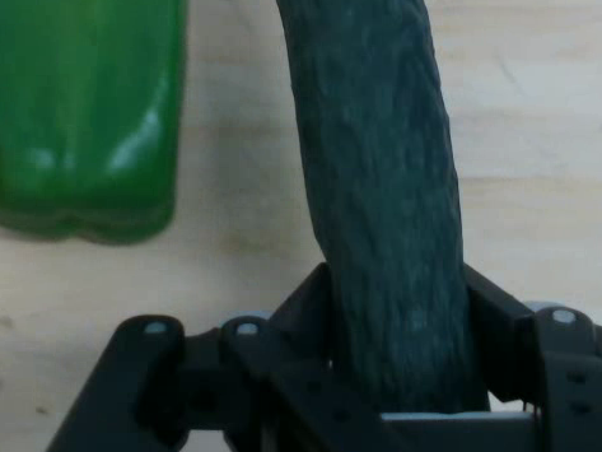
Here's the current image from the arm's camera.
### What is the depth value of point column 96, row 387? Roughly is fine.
0.12 meters

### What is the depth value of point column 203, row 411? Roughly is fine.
0.14 meters

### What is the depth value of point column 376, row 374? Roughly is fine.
0.16 meters

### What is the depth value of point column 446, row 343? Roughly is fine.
0.16 meters

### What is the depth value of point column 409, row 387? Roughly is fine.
0.16 meters

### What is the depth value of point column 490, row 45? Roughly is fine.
0.27 meters

